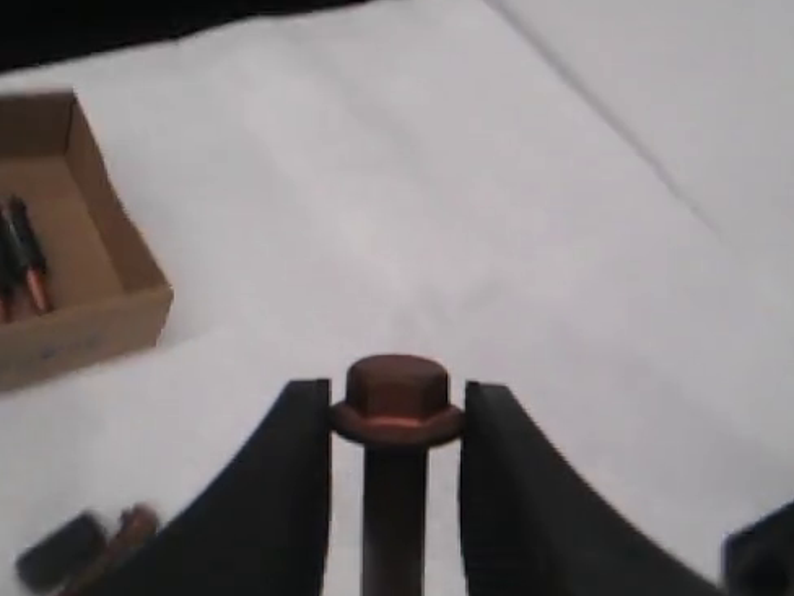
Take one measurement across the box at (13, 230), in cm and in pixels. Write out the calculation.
True size ≈ 15.8 cm
Edge pixels: (7, 97), (22, 385)
Size in the image = √((22 − 7)² + (385 − 97)²) = 288 px
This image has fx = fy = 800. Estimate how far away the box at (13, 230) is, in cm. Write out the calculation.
Distance = focal length × true size / size in the image = 800 × 15.8 / 288 = 43.9 cm
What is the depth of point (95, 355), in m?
0.41
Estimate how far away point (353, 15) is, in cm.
70.8
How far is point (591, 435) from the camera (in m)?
0.52
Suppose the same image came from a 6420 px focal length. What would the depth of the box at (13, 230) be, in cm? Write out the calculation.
Distance = focal length × true size / size in the image = 6420 × 15.8 / 288 = 352.2 cm
